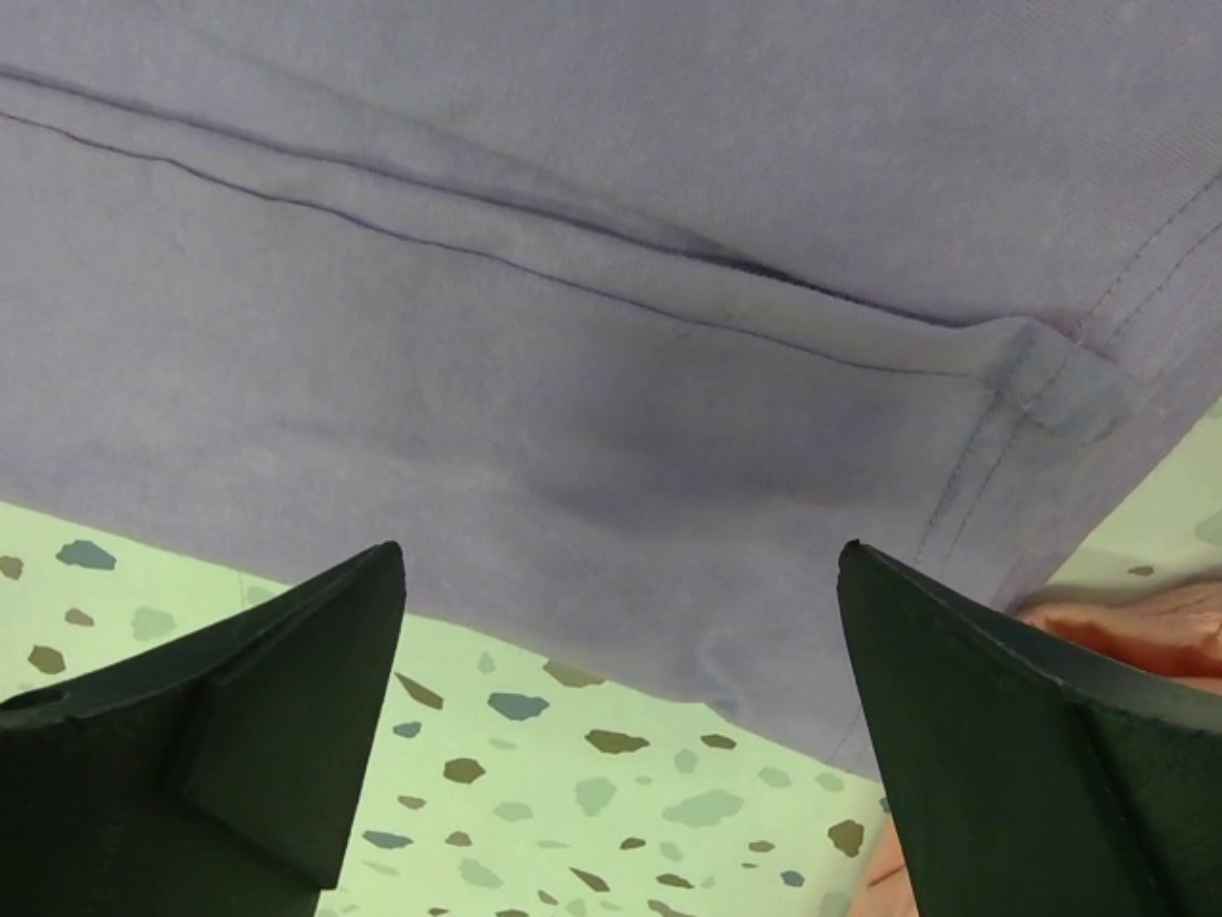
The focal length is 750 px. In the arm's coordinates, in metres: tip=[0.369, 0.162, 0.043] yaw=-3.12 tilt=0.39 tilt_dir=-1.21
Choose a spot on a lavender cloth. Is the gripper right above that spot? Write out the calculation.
Lavender cloth: pixel (621, 306)
Spot straight below the gripper: (639, 481)
Offset right in the image: about -0.003 m
Offset up in the image: about 0.042 m
Image right, in the arm's axes = (cos(yaw), sin(yaw)) = (cos(-3.12), sin(-3.12)) = (-1.000, -0.022)
Image up, in the arm's axes = (-sin(yaw), cos(yaw)) = (0.022, -1.000)
Move = offset right * image right + offset up * image up = -0.003 * (-1.000, -0.022) + 0.042 * (0.022, -1.000) = (0.004, -0.042) m
Target = tip + move = (0.369, 0.162) + (0.004, -0.042) = (0.373, 0.120) m
Length of the move = sqrt(0.004^2 + (-0.042)^2) = 0.042 m
Lined up (within 0.02 m)? 0.042 >= 0.02, so no
